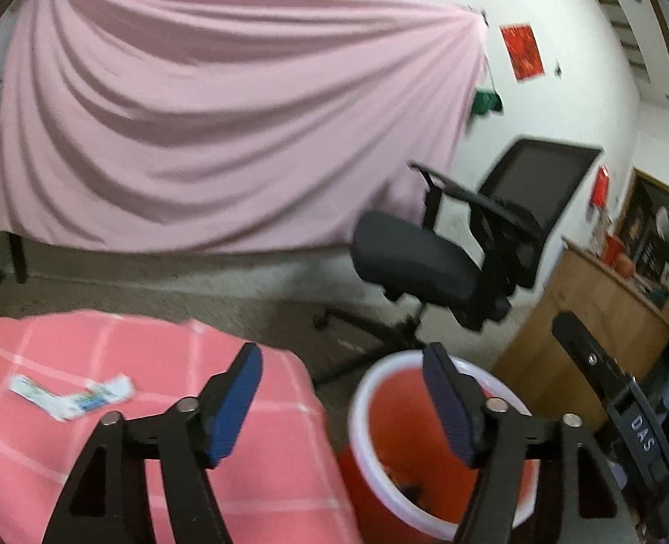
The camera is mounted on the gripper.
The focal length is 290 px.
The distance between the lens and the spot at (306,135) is 0.860 m.
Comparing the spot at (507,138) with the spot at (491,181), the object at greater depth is the spot at (507,138).
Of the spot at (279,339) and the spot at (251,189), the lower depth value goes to the spot at (251,189).
